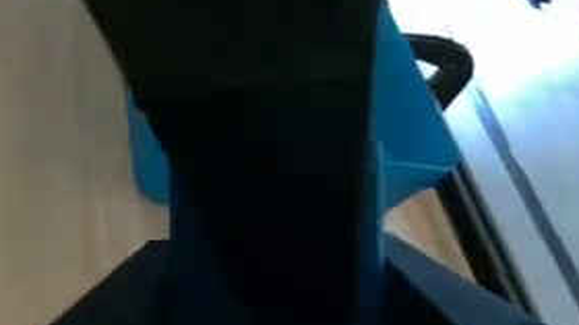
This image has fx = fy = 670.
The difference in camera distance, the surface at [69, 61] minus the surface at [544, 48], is -2327 mm.
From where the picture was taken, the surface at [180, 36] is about 63 mm away.
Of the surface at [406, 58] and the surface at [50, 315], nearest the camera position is the surface at [50, 315].
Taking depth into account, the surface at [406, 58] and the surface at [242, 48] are 408 mm apart.
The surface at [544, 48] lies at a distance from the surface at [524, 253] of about 1135 mm.
